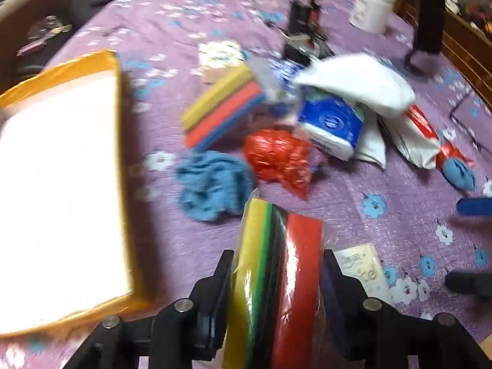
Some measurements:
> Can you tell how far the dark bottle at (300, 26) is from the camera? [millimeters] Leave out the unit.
366
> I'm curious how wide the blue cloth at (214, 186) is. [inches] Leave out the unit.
2.2
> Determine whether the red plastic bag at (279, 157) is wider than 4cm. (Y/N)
Y.
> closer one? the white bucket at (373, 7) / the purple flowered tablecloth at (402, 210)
purple flowered tablecloth
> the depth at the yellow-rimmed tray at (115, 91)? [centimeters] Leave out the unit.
19.7
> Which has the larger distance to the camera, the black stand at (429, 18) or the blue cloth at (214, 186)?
black stand
